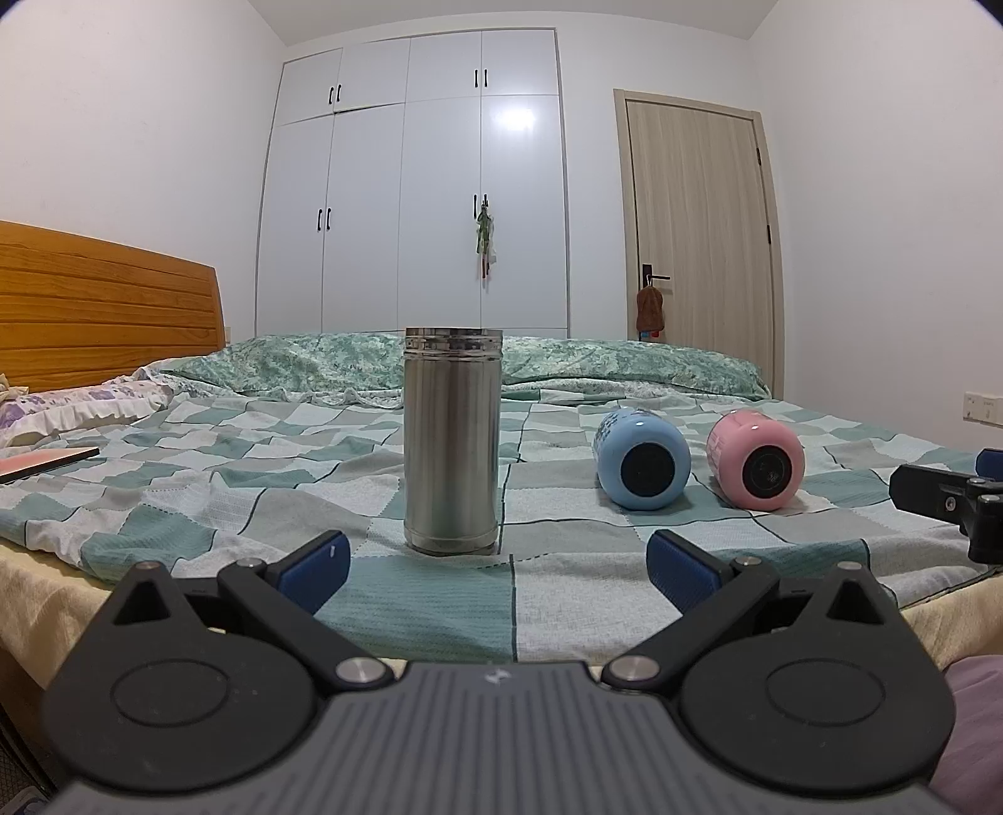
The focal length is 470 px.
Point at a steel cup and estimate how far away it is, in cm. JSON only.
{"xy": [453, 439], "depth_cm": 27.8}
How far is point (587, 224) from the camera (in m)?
2.204
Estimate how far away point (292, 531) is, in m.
0.304
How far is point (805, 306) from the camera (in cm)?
202.4
